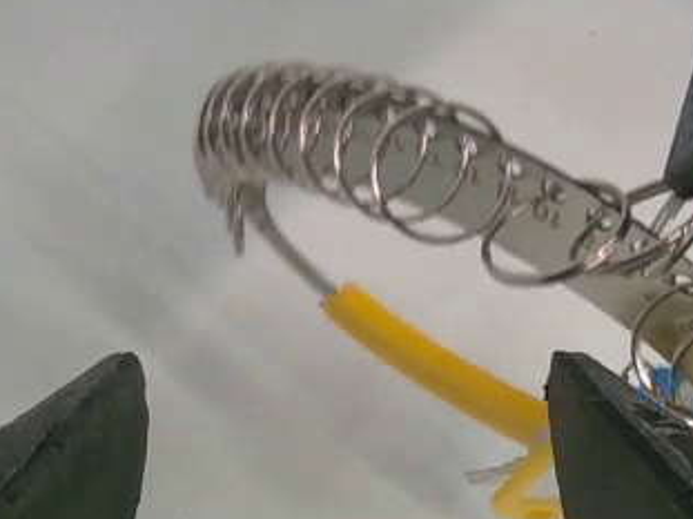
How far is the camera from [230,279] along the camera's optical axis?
0.910 ft

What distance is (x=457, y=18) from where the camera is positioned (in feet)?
1.146

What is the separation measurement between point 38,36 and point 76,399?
20.8cm

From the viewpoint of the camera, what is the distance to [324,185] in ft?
0.534

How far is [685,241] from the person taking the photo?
0.134 m

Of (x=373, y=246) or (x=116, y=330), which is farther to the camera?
(x=373, y=246)

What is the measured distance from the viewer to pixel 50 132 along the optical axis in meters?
0.286

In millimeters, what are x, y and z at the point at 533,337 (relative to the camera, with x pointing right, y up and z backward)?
(57, -24, -292)

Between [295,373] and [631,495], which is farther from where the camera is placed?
[295,373]

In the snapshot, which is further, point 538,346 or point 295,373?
point 538,346

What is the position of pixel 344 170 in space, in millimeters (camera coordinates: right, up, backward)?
(0, 15, -160)

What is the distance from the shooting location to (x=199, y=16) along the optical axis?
0.321 metres

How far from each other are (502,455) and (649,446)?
6.71 inches

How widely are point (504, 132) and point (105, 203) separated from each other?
13.6cm

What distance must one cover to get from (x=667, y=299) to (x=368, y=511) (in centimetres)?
13.5

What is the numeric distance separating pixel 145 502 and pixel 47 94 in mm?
128

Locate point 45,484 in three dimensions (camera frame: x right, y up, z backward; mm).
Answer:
(-31, -24, -101)

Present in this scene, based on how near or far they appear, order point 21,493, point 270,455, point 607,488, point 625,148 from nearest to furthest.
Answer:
point 21,493 → point 607,488 → point 270,455 → point 625,148

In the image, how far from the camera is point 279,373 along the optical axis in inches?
10.50

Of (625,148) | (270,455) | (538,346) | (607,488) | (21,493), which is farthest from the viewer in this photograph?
(625,148)

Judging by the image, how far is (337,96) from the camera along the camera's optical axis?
0.162 m

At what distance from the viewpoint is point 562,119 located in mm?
338

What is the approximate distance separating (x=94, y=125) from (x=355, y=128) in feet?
0.506
